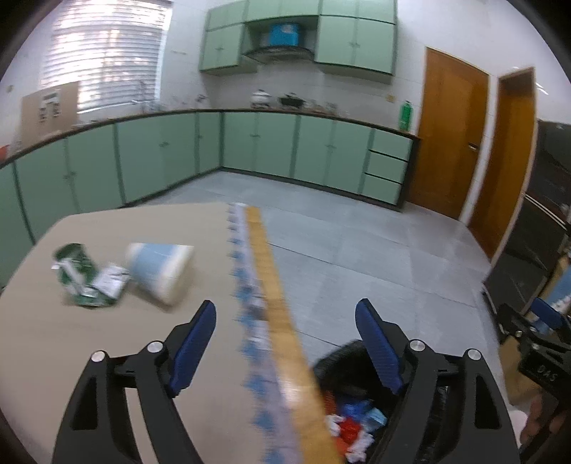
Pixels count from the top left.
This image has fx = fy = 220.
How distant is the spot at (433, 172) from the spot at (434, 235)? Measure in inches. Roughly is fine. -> approx 37 inches
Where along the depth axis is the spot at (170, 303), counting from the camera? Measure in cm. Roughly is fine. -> That's 22 centimetres.
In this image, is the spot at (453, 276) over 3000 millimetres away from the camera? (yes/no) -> No.
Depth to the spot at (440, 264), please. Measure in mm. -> Looks like 1256 millimetres.
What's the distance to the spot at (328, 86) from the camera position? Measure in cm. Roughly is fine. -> 203 centimetres, roughly.
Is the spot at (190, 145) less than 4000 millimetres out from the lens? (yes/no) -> Yes.
